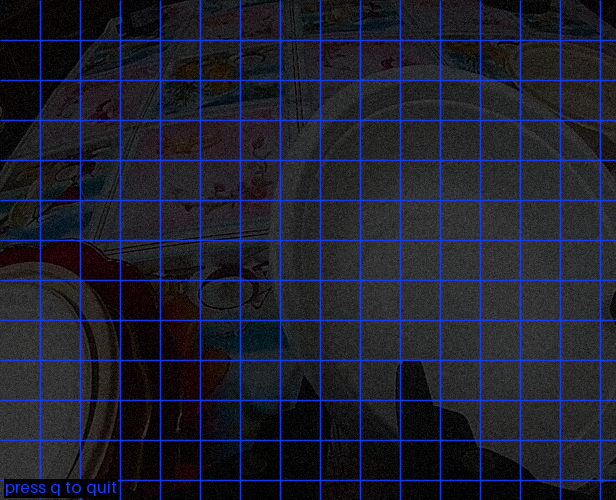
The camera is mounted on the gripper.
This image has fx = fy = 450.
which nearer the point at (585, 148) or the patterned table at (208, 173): the point at (585, 148)
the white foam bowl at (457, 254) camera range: 17 centimeters
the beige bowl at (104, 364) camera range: 16 centimeters
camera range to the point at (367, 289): 16 centimeters
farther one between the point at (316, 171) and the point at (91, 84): the point at (91, 84)
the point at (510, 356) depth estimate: 15 centimeters
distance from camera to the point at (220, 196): 30 centimeters
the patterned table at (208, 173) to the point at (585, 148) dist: 25 centimeters
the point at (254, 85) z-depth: 40 centimeters
